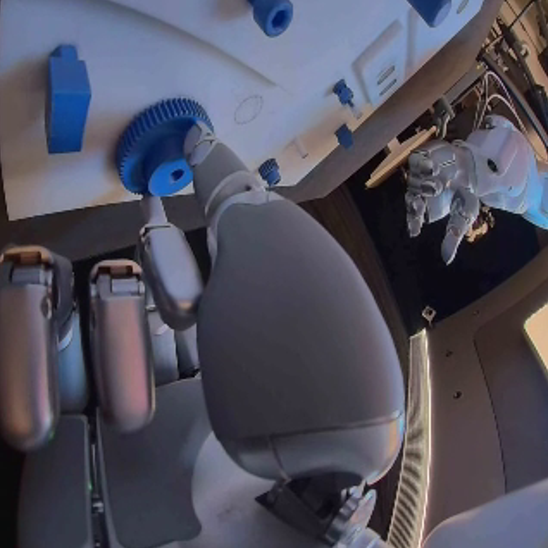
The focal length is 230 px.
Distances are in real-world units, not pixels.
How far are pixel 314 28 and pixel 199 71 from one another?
0.221 feet

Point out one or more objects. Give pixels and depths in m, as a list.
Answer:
- blue block (68, 99): 0.039 m

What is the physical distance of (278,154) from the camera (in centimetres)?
23.8

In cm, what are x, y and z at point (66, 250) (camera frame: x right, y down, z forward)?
(-17.4, -1.2, 14.3)

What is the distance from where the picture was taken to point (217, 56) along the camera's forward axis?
3.48 inches

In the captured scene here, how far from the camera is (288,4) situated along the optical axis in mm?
58

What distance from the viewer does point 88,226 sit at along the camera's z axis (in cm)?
14.0

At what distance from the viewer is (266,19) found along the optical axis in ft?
0.20

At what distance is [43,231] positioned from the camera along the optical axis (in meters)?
0.11

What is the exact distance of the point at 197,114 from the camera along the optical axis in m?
0.10

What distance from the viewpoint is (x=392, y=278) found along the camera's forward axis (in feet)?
9.14

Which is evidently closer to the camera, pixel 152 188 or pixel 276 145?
pixel 152 188

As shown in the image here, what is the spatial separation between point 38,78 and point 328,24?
0.14m

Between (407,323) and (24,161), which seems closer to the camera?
(24,161)

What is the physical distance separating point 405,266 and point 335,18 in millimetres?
3121

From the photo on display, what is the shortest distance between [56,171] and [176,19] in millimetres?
88

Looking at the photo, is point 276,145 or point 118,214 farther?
point 276,145

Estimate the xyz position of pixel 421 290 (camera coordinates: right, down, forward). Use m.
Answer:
(1.864, 0.200, 2.718)
